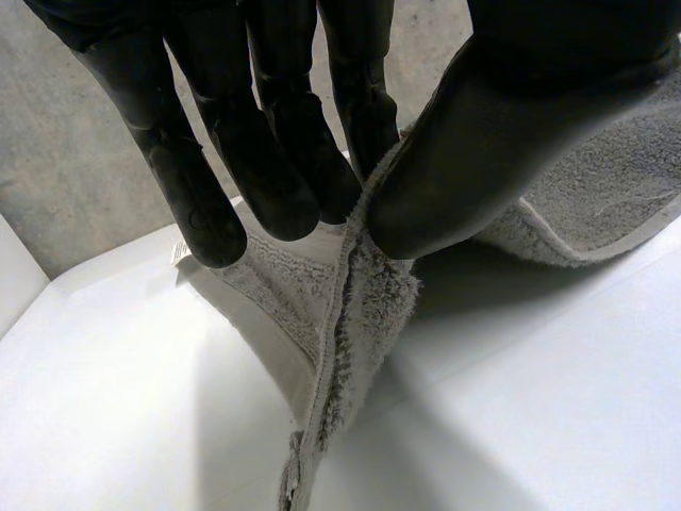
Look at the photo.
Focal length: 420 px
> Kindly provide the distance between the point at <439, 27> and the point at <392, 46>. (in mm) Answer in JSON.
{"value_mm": 90}
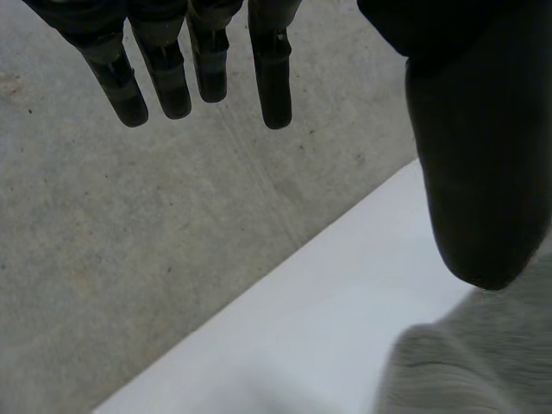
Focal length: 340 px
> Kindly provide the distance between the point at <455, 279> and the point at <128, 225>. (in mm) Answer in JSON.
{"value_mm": 415}
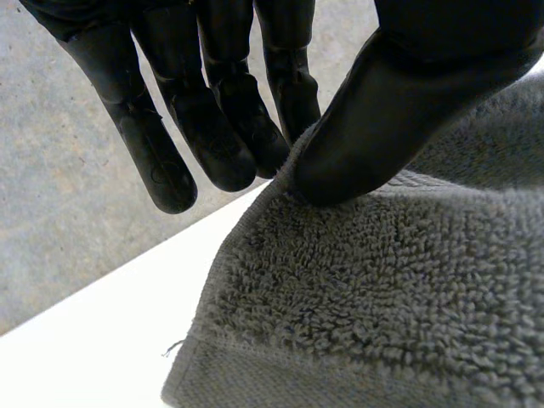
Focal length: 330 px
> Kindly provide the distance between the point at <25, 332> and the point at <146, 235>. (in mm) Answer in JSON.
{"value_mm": 199}
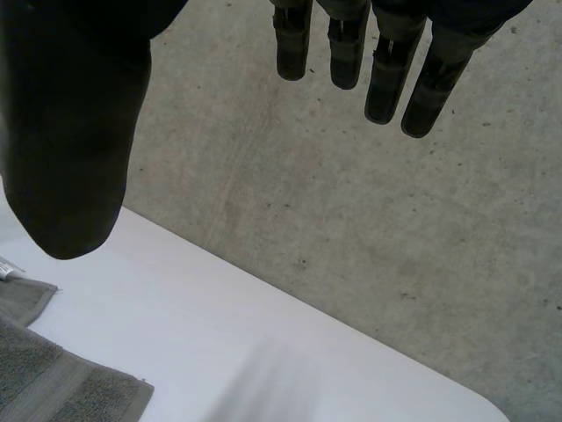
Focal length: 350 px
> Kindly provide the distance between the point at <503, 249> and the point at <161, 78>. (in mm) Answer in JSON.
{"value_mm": 754}
